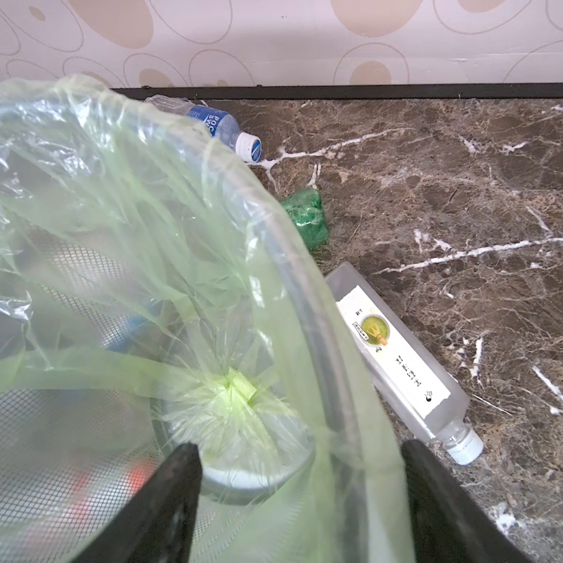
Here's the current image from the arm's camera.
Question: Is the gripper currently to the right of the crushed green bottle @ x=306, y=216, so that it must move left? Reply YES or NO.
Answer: NO

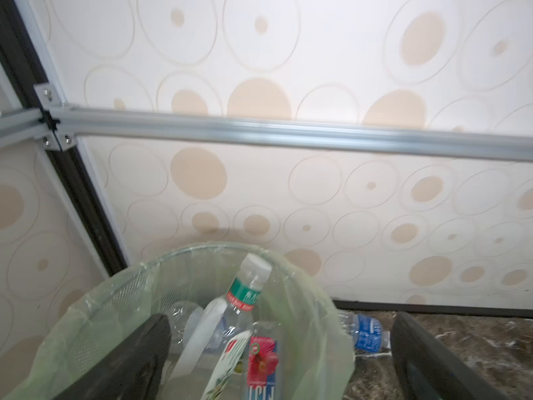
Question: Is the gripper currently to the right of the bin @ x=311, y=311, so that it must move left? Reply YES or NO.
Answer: NO

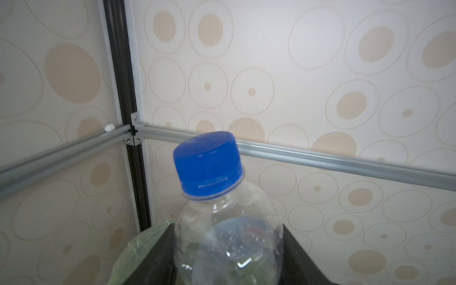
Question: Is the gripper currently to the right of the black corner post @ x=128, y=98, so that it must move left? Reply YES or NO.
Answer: YES

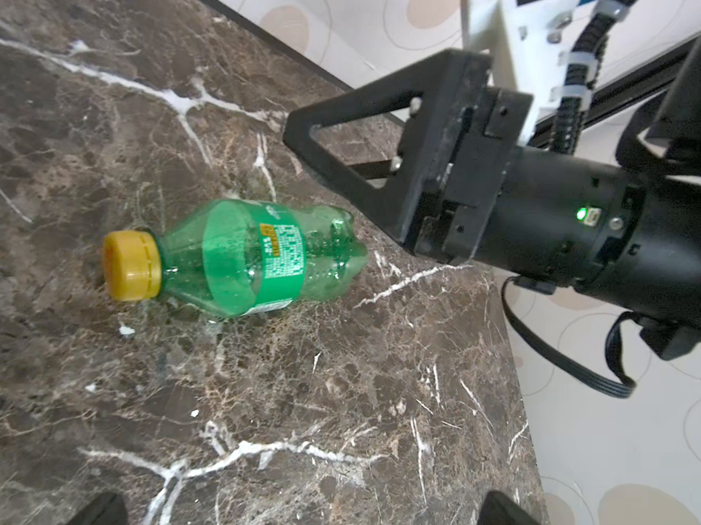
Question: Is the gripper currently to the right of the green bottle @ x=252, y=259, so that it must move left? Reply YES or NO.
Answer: YES

